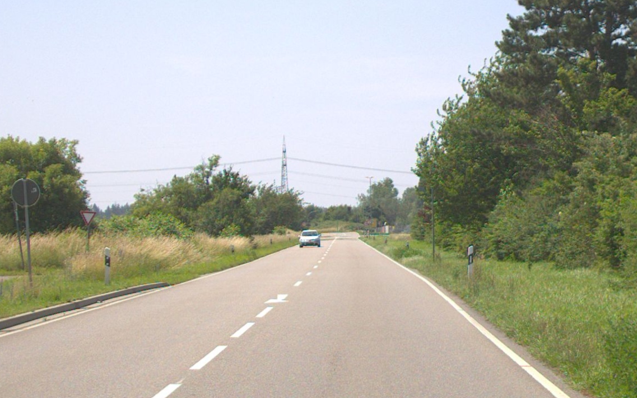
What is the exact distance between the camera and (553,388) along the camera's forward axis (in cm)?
1769

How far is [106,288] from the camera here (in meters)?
43.9

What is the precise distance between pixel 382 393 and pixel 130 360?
550cm

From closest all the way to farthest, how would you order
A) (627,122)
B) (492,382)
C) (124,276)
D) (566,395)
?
(566,395)
(492,382)
(124,276)
(627,122)

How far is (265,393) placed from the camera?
17545 mm

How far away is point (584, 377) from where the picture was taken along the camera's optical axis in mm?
18942

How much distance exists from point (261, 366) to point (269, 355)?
1814 millimetres

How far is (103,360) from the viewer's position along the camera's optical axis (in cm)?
2224

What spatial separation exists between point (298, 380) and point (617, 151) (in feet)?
151

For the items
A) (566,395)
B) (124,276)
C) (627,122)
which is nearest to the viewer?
(566,395)

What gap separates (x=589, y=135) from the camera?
245 ft

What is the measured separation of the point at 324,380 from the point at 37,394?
2.88 meters

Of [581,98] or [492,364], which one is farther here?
[581,98]

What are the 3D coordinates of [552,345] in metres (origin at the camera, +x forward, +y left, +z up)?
(23.33, -2.85, -1.78)

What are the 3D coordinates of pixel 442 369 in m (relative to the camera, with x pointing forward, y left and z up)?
(20.50, -1.33, -1.81)

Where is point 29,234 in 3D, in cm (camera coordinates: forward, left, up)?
(7581, 1135, -141)

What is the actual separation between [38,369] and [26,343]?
4.97 metres

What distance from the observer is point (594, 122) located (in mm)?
74981

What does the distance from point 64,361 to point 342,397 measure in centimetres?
619

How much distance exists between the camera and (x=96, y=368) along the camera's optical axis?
21.3 metres

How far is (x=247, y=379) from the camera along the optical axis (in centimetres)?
1922

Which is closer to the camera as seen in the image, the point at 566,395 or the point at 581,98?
the point at 566,395
